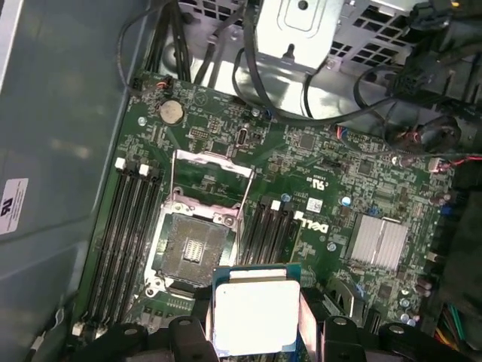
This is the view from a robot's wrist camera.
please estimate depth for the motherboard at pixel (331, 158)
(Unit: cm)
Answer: 27.3 cm
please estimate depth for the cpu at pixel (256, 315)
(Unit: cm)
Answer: 14.3 cm
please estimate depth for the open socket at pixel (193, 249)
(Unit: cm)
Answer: 26.8 cm
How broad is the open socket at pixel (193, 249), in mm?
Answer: 75 mm
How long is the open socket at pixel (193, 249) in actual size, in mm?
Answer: 133 mm
